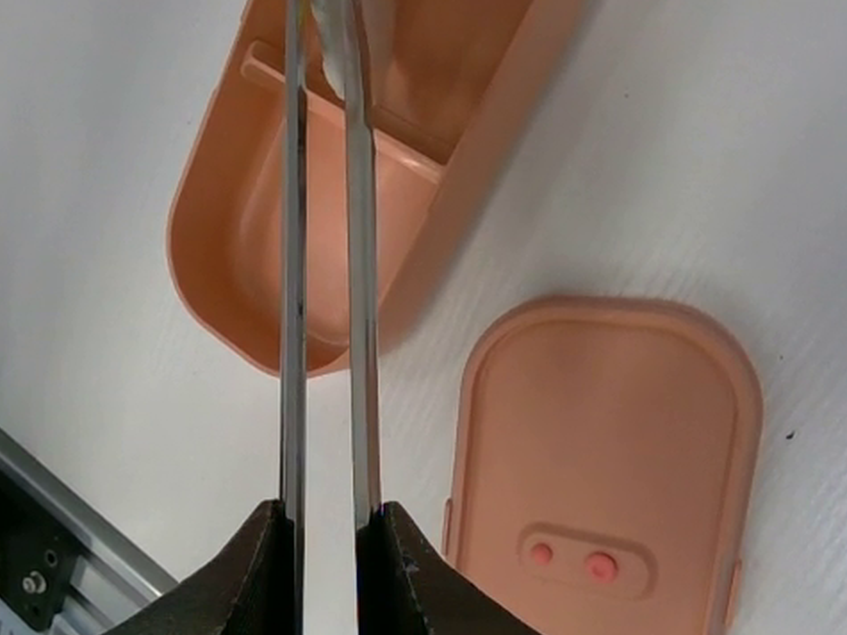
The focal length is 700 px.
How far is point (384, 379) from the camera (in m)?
0.290
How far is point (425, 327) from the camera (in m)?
0.278
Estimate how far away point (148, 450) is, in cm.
36.4
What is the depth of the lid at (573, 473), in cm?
23.7
